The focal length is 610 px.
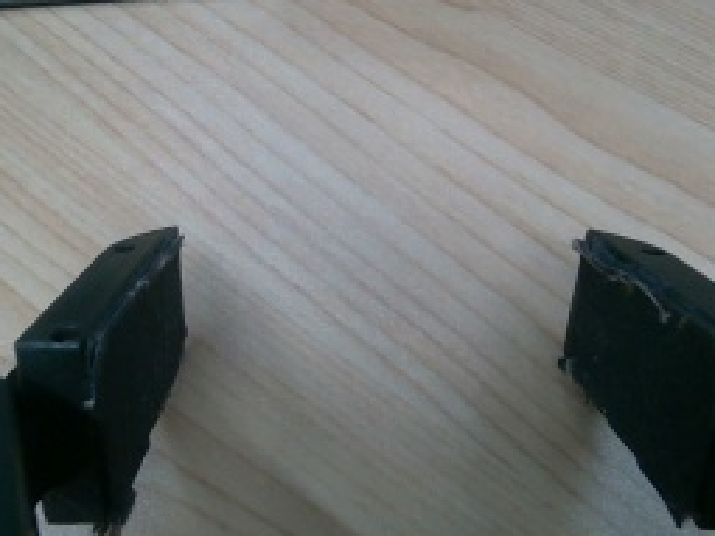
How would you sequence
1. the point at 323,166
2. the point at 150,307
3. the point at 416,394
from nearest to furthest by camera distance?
1. the point at 150,307
2. the point at 416,394
3. the point at 323,166

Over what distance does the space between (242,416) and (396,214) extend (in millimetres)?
48

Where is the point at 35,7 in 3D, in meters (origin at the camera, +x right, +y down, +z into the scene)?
(-0.079, -0.064, 0.141)

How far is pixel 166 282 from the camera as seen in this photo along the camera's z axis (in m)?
0.08

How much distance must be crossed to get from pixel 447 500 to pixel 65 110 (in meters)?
0.11

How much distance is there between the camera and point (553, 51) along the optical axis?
0.14 meters

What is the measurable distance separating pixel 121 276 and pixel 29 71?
88 millimetres

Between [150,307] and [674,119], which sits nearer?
[150,307]

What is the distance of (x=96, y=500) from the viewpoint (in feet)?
0.20

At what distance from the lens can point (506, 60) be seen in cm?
14.0

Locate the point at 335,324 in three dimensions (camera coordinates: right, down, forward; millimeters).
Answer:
(-4, 10, 108)

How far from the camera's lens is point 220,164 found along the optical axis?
122 mm

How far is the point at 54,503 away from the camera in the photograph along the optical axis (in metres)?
0.06

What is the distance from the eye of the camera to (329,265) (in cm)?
11.3

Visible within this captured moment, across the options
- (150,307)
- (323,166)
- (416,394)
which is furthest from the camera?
(323,166)

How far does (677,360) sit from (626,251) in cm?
1.8

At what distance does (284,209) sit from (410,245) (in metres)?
0.03

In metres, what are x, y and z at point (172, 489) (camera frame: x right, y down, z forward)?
(-0.029, 0.034, 0.094)

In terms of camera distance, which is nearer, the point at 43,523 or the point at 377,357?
the point at 43,523

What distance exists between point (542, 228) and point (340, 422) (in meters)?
0.05

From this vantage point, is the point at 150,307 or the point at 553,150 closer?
the point at 150,307

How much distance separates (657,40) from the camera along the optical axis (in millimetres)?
145

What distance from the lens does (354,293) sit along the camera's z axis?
111 millimetres
